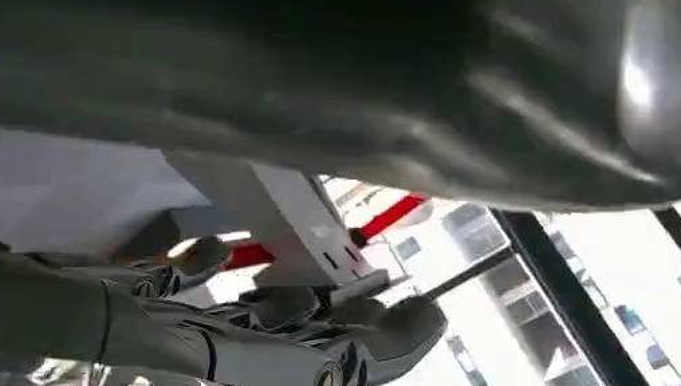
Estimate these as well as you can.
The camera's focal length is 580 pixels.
Estimate the distance between the camera and point [275, 212]. Give it in m. Number only.

1.23

Estimate the camera's range to point [579, 282]. Give it in m. Number only.

3.35

Is point [55, 204] nearer than 2 metres to the camera or not?

No

